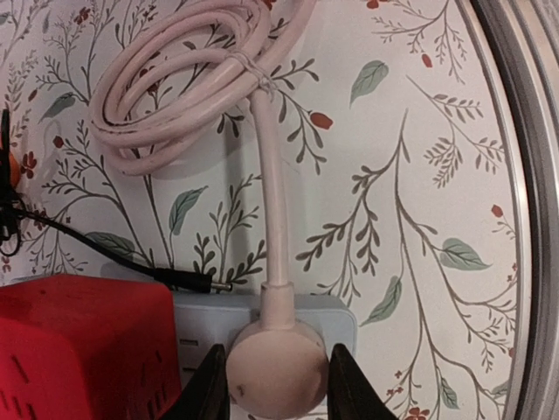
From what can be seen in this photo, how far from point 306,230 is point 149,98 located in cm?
10.2

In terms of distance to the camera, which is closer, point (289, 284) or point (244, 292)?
point (289, 284)

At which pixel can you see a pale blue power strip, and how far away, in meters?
[339, 325], 0.103 meters

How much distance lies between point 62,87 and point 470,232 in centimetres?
24.5

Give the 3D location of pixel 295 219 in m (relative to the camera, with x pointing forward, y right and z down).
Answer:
(0.132, 0.008, 0.006)

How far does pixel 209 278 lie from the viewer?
0.128 m

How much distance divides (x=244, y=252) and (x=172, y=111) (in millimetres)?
69

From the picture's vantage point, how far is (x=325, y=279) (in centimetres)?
13.0

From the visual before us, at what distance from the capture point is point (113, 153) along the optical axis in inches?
4.93

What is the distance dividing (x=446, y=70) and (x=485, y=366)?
16.6cm

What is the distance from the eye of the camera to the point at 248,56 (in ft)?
0.312

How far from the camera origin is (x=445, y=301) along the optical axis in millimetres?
127

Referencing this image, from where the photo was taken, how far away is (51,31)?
14.3 cm

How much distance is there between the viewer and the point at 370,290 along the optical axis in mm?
129

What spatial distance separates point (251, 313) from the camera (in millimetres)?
104

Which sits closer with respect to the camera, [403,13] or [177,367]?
[177,367]

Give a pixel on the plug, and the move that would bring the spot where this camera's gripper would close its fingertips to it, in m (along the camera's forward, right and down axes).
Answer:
[278,367], offset (-0.007, 0.000, -0.001)

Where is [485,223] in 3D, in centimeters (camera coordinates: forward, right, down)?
(12.8, 10.7, 0.9)
